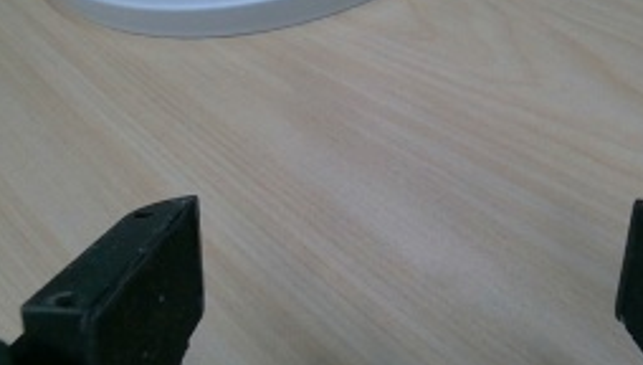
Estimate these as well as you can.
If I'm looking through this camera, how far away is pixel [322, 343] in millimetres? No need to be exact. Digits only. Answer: 127
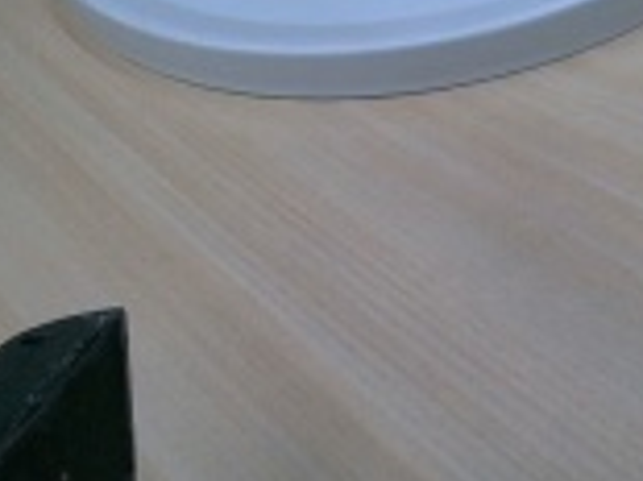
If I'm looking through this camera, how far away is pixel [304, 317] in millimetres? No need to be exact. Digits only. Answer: 163
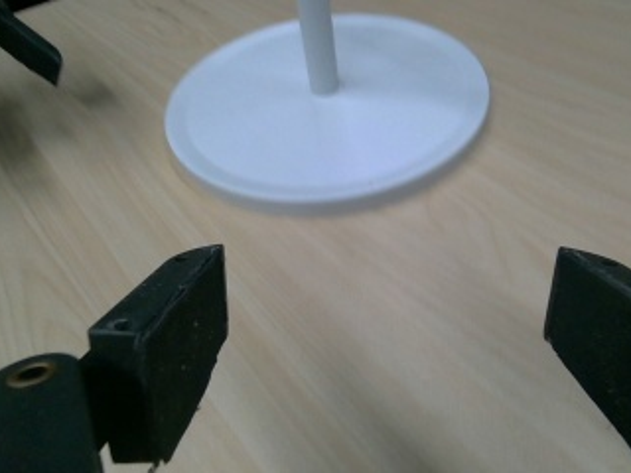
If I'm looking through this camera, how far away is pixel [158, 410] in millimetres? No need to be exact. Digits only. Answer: 69
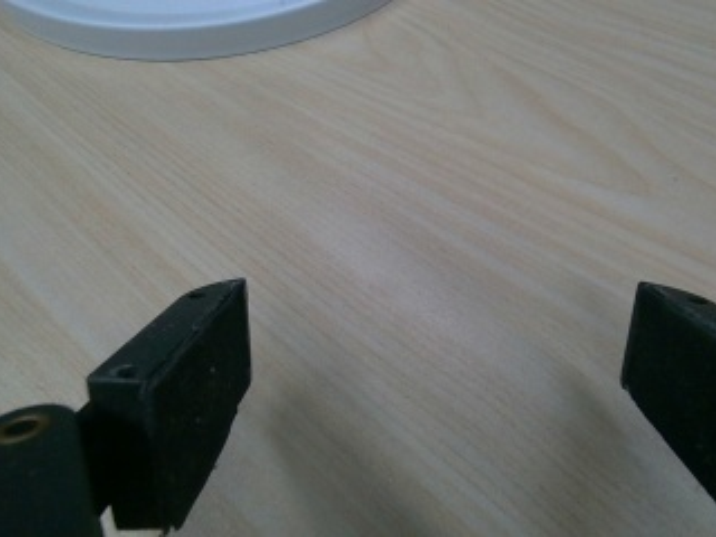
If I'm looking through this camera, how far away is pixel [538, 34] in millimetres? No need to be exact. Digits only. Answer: 175
